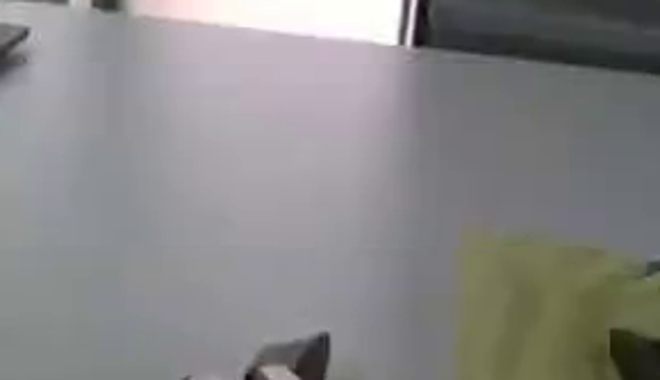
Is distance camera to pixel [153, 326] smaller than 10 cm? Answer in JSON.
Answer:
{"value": false}
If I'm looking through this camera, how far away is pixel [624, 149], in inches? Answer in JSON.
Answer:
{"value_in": 17.2}
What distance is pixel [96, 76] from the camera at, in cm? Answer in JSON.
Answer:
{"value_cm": 47.9}
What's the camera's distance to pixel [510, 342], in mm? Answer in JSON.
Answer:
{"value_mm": 252}
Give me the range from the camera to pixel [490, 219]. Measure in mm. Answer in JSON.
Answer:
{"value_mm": 338}
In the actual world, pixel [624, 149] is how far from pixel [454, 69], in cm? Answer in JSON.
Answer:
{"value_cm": 16.7}
